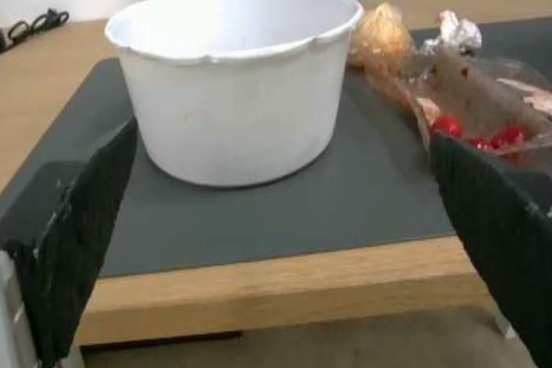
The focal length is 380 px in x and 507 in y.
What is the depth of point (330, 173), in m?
0.316
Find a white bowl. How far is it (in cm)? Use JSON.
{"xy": [233, 65], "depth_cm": 25.8}
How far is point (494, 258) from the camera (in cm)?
9.6
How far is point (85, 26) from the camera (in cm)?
78.0
